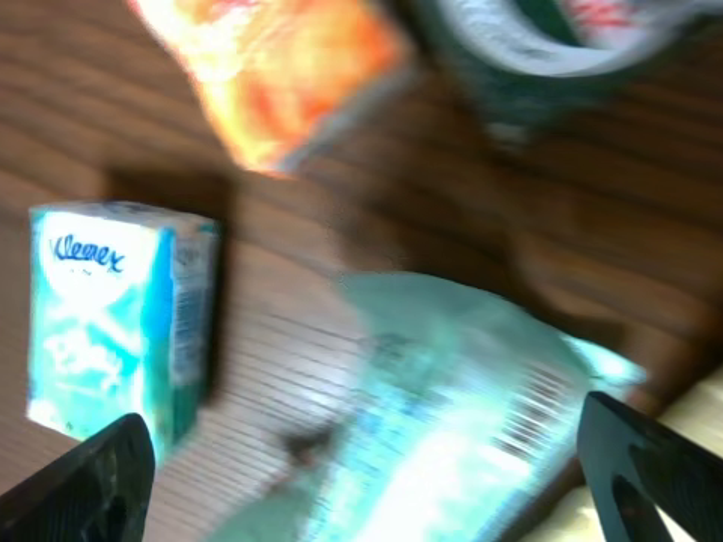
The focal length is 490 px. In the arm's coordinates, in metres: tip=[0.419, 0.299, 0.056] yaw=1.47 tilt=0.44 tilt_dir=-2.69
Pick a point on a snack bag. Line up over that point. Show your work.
Snack bag: pixel (288, 60)
Going straight down, the gripper lands at: (373, 412)
Error right in the picture ≈ -0.022 m
Error up in the picture ≈ 0.083 m
Picture right, in the arm's axes = (cos(yaw), sin(yaw)) = (cos(1.47), sin(1.47)) = (0.101, 0.995)
Picture up, in the arm's axes = (-sin(yaw), cos(yaw)) = (-0.995, 0.101)
Move = error right × picture right + error up × picture up = -0.022 × (0.101, 0.995) + 0.083 × (-0.995, 0.101) = (-0.085, -0.014) m
New position = tip + move = (0.419, 0.299) + (-0.085, -0.014) = (0.334, 0.285) m
Distance to move = √((-0.085)² + (-0.014)²) = 0.086 m
Lined up before the move (within 0.02 m)? 0.086 ≥ 0.02, so no
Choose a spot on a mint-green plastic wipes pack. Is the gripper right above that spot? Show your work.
Mint-green plastic wipes pack: pixel (452, 441)
Going straight down, the gripper lands at: (373, 412)
Error right in the picture ≈ 0.018 m
Error up in the picture ≈ -0.008 m
Picture right, in the arm's axes = (cos(yaw), sin(yaw)) = (cos(1.47), sin(1.47)) = (0.101, 0.995)
Picture up, in the arm's axes = (-sin(yaw), cos(yaw)) = (-0.995, 0.101)
Move = error right × picture right + error up × picture up = 0.018 × (0.101, 0.995) + (-0.008) × (-0.995, 0.101) = (0.010, 0.017) m
New position = tip + move = (0.419, 0.299) + (0.010, 0.017) = (0.429, 0.316) m
Distance to move = √(0.010² + 0.017²) = 0.01972 m
Lined up (within 0.02 m)? 0.01972 < 0.02, so yes
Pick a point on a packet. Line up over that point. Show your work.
Packet: pixel (124, 255)
Going straight down, the gripper lands at: (373, 412)
Error right in the picture ≈ -0.074 m
Error up in the picture ≈ 0.036 m
Picture right, in the arm's axes = (cos(yaw), sin(yaw)) = (cos(1.47), sin(1.47)) = (0.101, 0.995)
Picture up, in the arm's axes = (-sin(yaw), cos(yaw)) = (-0.995, 0.101)
Move = error right × picture right + error up × picture up = -0.074 × (0.101, 0.995) + 0.036 × (-0.995, 0.101) = (-0.043, -0.070) m
New position = tip + move = (0.419, 0.299) + (-0.043, -0.070) = (0.376, 0.229) m
Distance to move = √((-0.043)² + (-0.070)²) = 0.082 m
Lined up before the move (within 0.02 m)? 0.082 ≥ 0.02, so no
